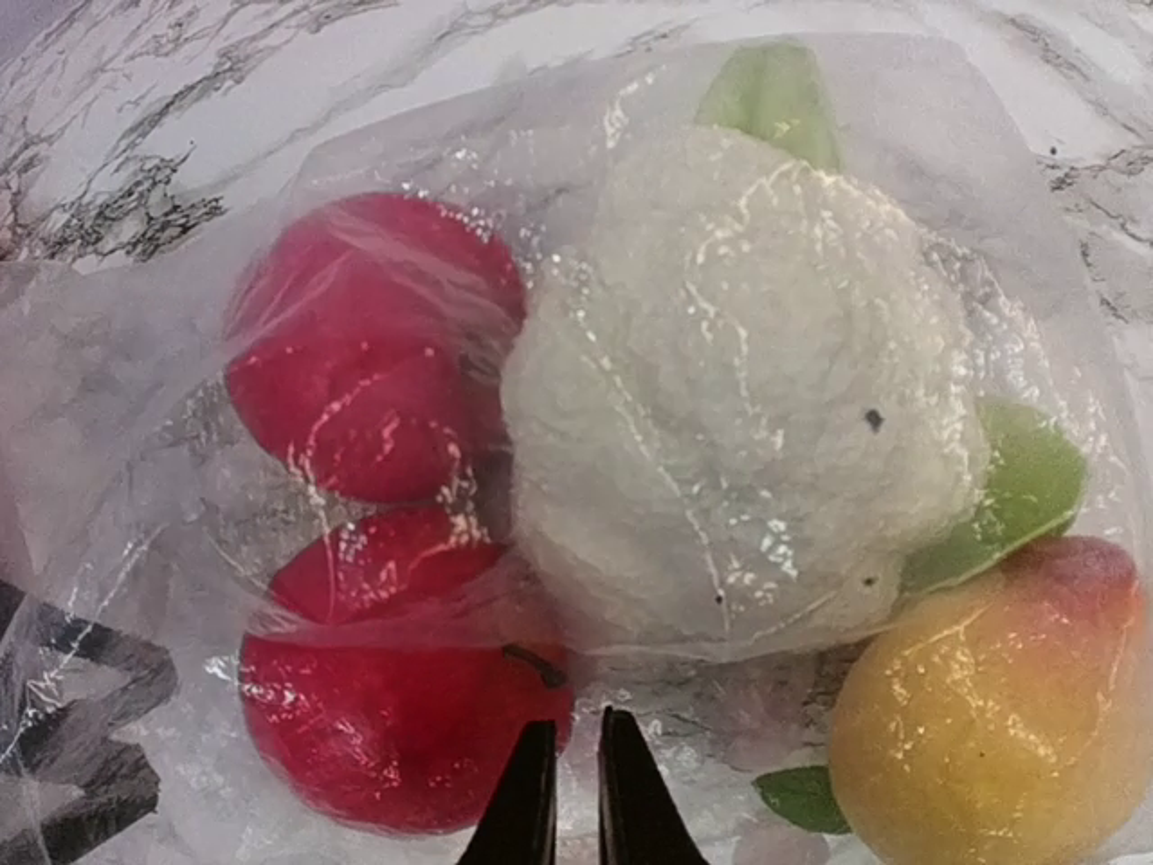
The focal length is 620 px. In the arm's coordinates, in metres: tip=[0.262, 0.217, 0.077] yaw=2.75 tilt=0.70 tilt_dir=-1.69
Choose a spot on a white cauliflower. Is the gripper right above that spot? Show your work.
White cauliflower: at (743, 418)
Going straight down, the gripper lands at: (629, 666)
Offset right in the image ≈ 0.028 m
Offset up in the image ≈ 0.052 m
Image right, in the arm's axes = (cos(yaw), sin(yaw)) = (cos(2.75), sin(2.75)) = (-0.924, 0.382)
Image up, in the arm's axes = (-sin(yaw), cos(yaw)) = (-0.382, -0.924)
Move = offset right * image right + offset up * image up = 0.028 * (-0.924, 0.382) + 0.052 * (-0.382, -0.924) = (-0.046, -0.037) m
Goal = tip + move = (0.262, 0.217) + (-0.046, -0.037) = (0.216, 0.180) m
Distance to move = sqrt((-0.046)^2 + (-0.037)^2) = 0.059 m
Lined up (within 0.02 m)? 0.059 >= 0.02, so no
